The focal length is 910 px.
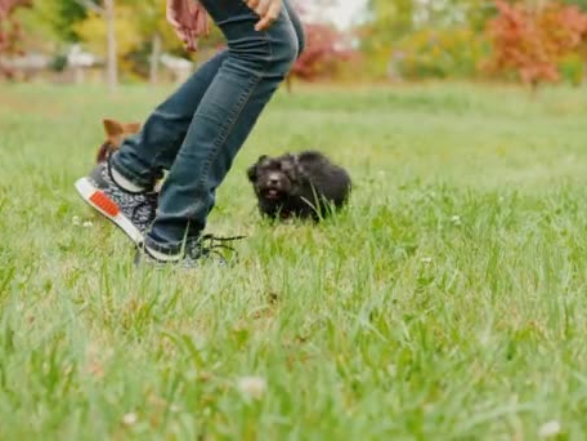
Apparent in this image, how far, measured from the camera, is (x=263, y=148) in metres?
9.26

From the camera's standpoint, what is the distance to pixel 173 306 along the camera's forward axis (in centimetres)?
239

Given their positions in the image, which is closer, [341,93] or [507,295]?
[507,295]

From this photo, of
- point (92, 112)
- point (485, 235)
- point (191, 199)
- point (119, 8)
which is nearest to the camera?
point (191, 199)

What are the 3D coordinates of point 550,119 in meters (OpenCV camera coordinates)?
(5.66, -2.23, 20.04)

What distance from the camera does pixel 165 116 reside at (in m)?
3.33

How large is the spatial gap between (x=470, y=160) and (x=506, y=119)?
11.2 metres

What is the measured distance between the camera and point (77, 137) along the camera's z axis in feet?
36.7

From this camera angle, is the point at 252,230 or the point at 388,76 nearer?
the point at 252,230

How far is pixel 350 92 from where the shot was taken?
2616 cm

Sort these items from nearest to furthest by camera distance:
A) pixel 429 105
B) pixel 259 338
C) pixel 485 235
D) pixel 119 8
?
pixel 259 338, pixel 485 235, pixel 429 105, pixel 119 8

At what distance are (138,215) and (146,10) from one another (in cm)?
3070

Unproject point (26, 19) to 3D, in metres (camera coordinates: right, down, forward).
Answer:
(-11.86, -8.89, 40.29)

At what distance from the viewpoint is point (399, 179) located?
21.3 ft

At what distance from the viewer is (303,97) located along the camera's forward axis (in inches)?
944

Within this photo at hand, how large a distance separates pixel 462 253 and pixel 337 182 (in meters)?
1.60

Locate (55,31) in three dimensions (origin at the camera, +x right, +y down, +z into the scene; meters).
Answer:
(-10.37, -8.24, 39.64)

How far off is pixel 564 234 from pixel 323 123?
432 inches

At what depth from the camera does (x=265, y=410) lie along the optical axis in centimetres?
154

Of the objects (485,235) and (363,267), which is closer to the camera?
(363,267)

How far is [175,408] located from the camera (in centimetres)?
163

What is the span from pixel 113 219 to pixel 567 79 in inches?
1400

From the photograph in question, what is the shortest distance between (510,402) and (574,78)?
3748cm
